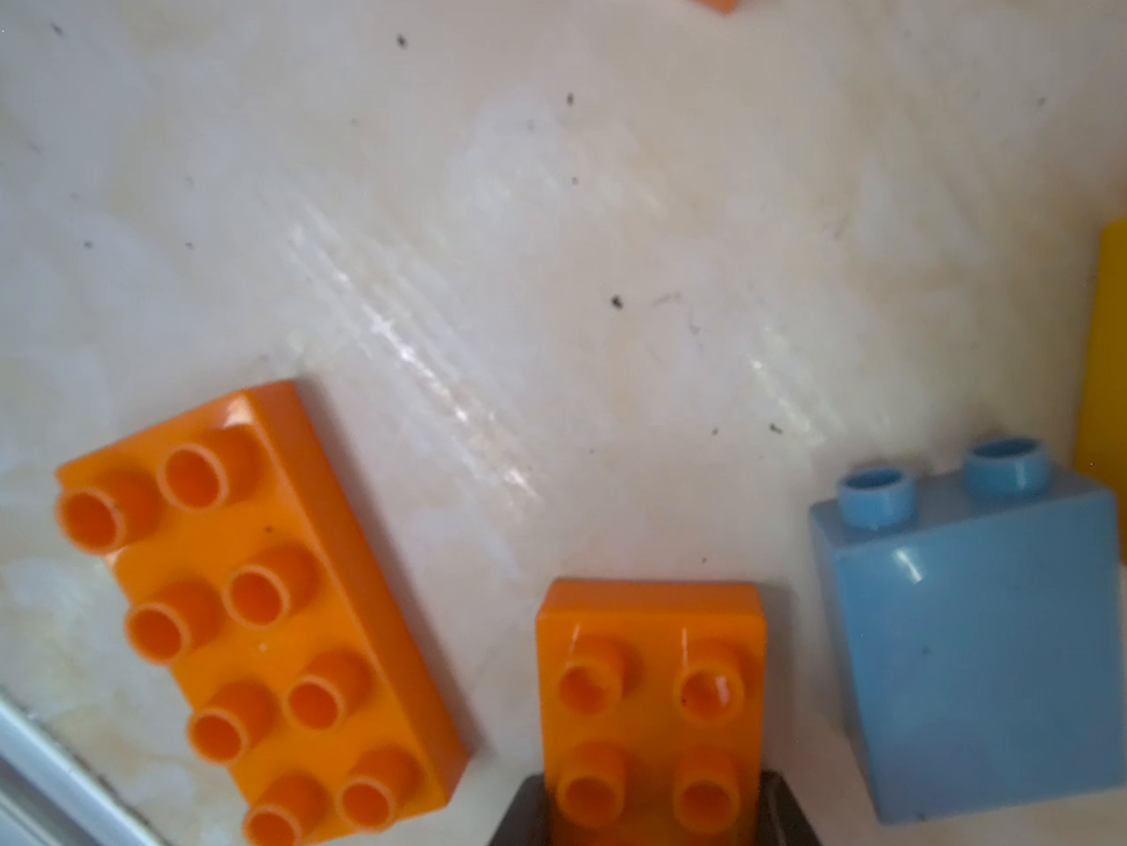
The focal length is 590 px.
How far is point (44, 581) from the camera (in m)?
0.10
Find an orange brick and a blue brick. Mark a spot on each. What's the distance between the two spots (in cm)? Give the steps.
Orange brick: at (211, 510), depth ≈ 7.5 cm
Blue brick: at (971, 565), depth ≈ 6.9 cm
Difference across the image ≈ 9.4 cm
Depth difference = 7.5 − 6.9 = 0.6 cm
Distance = √(difference across the image² + depth difference²) = √(9.4² + 0.6²) = 9.4 cm
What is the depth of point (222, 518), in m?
0.08
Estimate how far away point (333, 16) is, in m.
0.07
